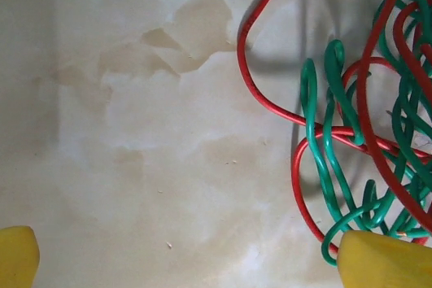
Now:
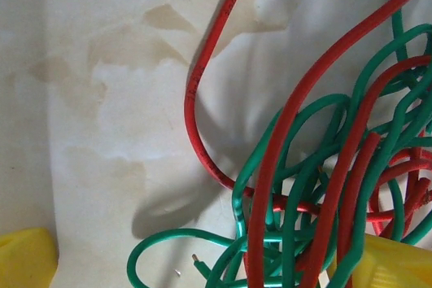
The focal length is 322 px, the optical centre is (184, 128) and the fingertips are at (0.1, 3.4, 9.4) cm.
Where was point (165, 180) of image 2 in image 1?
[159, 166]
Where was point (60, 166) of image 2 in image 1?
[73, 153]
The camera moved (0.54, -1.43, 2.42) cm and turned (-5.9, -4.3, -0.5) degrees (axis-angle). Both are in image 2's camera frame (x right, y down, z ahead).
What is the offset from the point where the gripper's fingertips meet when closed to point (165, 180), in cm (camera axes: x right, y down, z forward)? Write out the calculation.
Match in image 1: (159, 166)
Lens distortion: small
With the camera's turn undone = (159, 166) rotated by (5.9, 4.3, 0.5) degrees = (183, 132)
Shift in y = 132 - 180 = -48 px
Pixels from centre = 132 - 128 = 4 px
Depth = (focal length * move down - pixels from centre * move ahead) / shift = (322 * (-1.43) - 4 * 2.42) / (-48) = (-460.46 - 9.68) / (-48) = -470.14 / (-48) = 9.8 cm
Right of the camera = (x - centre x) * depth / focal length = (165 - 184) * 9.8 / 322 = -0.6 cm
Down from the camera = (y - centre y) * depth / focal length = (180 - 128) * 9.8 / 322 = 1.6 cm
From the fingertips = (right, down, depth) - fingertips = (-0.6, 1.6, 9.8) - (0.1, 3.4, 9.4) = (-0.7, -1.8, 0.4) cm
Between the fingers? maybe
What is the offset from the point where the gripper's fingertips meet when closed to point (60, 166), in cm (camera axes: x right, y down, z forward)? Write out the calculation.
Match in image 1: (73, 153)
Lens distortion: small
With the camera's turn undone = (73, 153) rotated by (5.9, 4.3, 0.5) degrees = (100, 119)
Shift in y = 119 - 166 = -47 px
Pixels from centre = 119 - 128 = -9 px
Depth = (focal length * move down - pixels from centre * move ahead) / shift = (322 * (-1.43) - (-9) * 2.42) / (-47) = (-460.46 - (-21.78)) / (-47) = -438.68 / (-47) = 9.3 cm
Right of the camera = (x - centre x) * depth / focal length = (60 - 184) * 9.3 / 322 = -3.6 cm
Down from the camera = (y - centre y) * depth / focal length = (166 - 128) * 9.3 / 322 = 1.1 cm
From the fingertips = (right, down, depth) - fingertips = (-3.6, 1.1, 9.3) - (0.1, 3.4, 9.4) = (-3.7, -2.3, -0.1) cm
Between the fingers? no
